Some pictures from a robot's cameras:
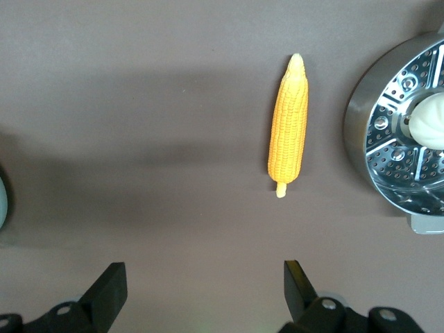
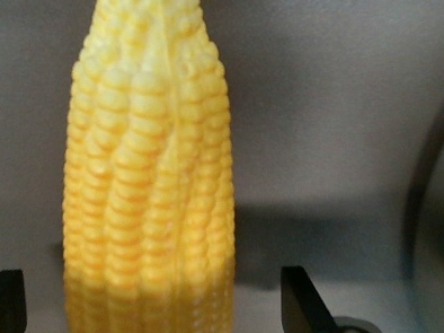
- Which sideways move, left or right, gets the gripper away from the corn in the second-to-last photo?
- left
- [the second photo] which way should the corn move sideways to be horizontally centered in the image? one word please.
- right
